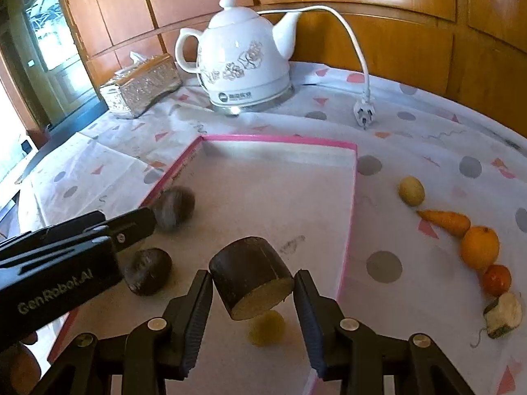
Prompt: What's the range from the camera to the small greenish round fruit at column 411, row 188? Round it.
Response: 20 centimeters

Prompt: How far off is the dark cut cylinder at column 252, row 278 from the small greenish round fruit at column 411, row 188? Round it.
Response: 18 centimeters

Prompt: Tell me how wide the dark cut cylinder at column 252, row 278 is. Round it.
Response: 3 centimeters

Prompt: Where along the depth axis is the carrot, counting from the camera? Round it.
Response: 17 centimeters

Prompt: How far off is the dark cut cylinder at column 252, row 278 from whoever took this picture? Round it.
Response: 10 centimeters

